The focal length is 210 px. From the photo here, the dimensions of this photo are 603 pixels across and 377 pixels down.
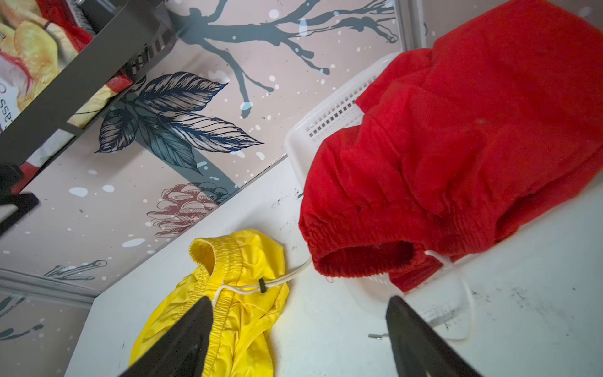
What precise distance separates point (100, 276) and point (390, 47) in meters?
1.075

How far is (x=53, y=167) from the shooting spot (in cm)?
47.9

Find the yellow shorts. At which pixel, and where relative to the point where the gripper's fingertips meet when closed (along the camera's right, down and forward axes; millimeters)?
(234, 297), offset (-105, 117, 244)

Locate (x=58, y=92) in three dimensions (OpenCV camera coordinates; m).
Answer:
(-0.312, -0.112, 0.272)

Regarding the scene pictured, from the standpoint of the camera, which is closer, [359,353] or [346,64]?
[359,353]

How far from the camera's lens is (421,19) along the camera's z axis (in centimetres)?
45.8

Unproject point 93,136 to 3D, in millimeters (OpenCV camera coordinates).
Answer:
(-457, -100, 466)

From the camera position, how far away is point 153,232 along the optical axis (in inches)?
25.81

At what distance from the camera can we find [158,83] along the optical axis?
17.42 inches

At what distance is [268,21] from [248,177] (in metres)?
0.366

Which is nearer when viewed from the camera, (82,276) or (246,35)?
(246,35)

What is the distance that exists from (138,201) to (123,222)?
0.087m

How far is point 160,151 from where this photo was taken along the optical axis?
20.75 inches

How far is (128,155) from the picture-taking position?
20.12 inches

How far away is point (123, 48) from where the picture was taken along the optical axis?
267 millimetres

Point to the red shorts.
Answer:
(457,146)

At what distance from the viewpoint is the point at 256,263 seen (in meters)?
0.366

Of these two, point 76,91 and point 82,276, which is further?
point 82,276

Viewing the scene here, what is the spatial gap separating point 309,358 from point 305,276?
105mm
